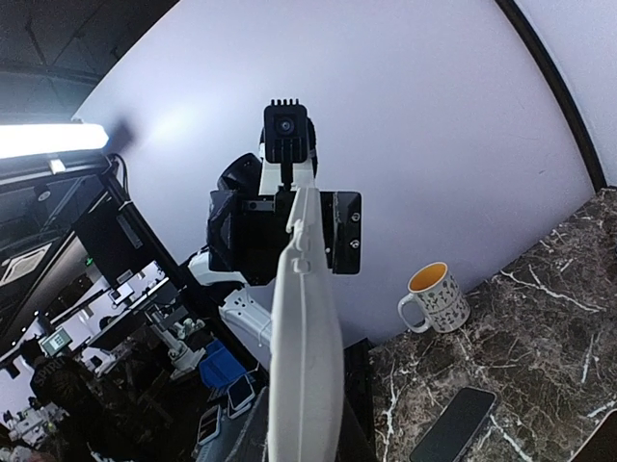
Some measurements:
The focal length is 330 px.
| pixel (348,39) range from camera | 59.8 cm |
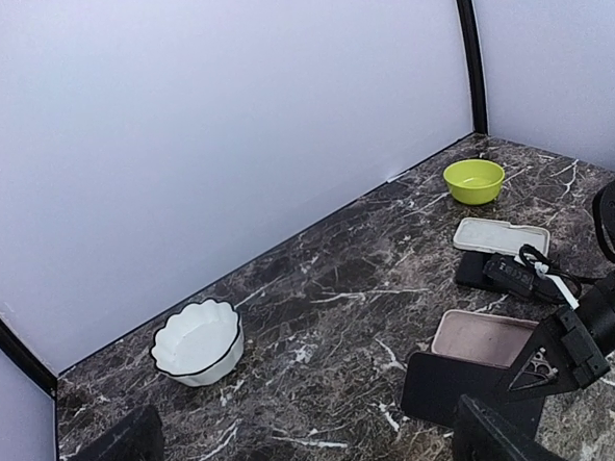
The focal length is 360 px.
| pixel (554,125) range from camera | 70.8 cm |
